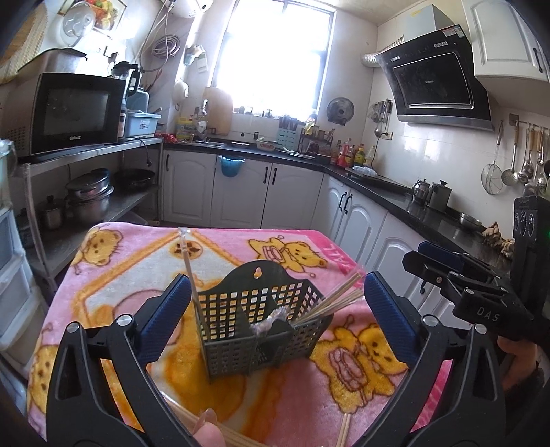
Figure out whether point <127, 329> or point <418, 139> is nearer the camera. point <127, 329>
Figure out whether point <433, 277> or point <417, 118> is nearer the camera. point <433, 277>
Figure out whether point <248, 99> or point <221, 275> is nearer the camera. point <221, 275>
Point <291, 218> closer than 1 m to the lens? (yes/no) no
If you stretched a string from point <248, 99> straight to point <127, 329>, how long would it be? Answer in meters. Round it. roughly 2.23 m
